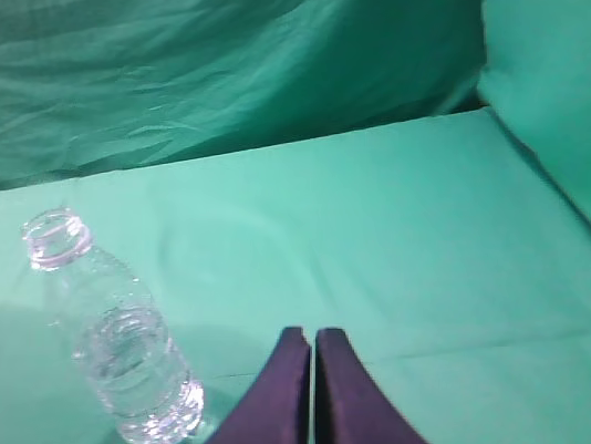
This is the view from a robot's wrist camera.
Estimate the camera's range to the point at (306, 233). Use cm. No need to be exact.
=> 51 cm
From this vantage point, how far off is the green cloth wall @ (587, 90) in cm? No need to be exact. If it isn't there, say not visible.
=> 40 cm
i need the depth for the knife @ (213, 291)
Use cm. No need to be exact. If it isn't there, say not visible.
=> not visible
